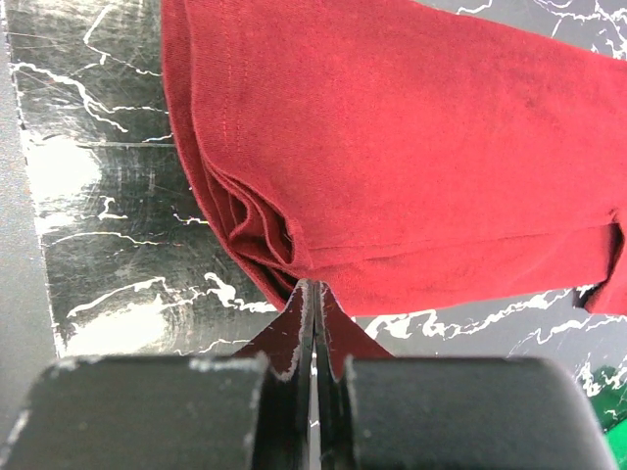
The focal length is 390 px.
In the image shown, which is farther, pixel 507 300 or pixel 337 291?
pixel 507 300

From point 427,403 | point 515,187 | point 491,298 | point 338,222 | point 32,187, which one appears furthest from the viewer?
point 491,298

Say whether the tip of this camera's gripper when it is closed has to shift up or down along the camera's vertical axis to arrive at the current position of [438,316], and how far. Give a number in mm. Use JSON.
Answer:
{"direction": "down", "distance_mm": 38}

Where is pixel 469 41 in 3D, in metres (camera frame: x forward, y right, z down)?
(0.224, 0.090, -0.117)

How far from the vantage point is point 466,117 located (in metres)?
0.233

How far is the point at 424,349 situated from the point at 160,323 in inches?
7.48

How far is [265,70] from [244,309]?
12.3cm

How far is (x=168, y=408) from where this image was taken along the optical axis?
0.031m

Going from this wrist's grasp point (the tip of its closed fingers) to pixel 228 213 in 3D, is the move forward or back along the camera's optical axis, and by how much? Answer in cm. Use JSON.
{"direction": "forward", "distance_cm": 3.2}

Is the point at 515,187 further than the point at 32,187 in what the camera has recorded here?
Yes

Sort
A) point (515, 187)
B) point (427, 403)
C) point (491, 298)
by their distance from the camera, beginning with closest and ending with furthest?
point (427, 403), point (515, 187), point (491, 298)

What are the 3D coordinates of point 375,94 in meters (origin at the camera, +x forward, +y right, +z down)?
(0.199, 0.030, -0.075)

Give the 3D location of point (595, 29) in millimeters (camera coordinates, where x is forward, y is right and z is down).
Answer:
(284, 208, -157)

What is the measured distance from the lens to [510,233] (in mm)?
280

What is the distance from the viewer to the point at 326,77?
0.183 metres

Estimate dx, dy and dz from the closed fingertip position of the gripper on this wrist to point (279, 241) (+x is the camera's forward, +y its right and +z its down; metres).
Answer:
(0.039, -0.017, -0.018)

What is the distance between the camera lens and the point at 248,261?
18.6 centimetres

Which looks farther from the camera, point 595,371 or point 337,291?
point 595,371

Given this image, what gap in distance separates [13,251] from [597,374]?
1.785 ft

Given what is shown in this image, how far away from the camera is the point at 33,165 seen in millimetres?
154

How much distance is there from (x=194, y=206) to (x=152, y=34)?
76 mm

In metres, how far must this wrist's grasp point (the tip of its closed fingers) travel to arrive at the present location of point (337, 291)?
0.077

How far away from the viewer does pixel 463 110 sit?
0.754 ft

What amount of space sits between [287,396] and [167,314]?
0.165 m

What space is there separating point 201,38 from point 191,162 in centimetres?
5.0

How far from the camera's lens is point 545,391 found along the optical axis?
1.27 inches

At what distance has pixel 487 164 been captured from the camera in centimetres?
25.1
